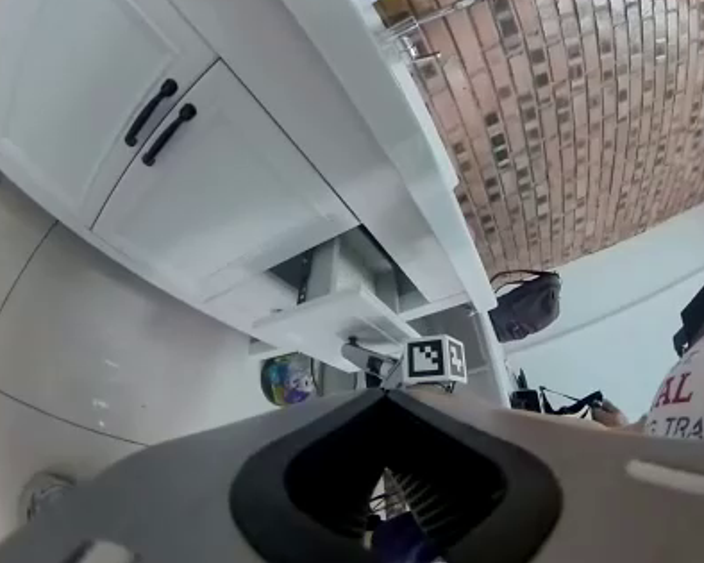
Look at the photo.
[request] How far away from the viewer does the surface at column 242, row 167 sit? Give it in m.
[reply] It's roughly 0.347 m from the lens.
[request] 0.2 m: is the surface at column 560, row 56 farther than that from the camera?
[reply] Yes
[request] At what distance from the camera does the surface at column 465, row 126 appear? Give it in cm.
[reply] The camera is 73.0 cm from the surface at column 465, row 126.
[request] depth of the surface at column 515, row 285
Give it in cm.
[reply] That's 117.2 cm.
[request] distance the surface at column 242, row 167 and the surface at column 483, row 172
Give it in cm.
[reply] Straight line: 86.0 cm.
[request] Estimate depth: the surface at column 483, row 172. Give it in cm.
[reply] Close to 87.0 cm.
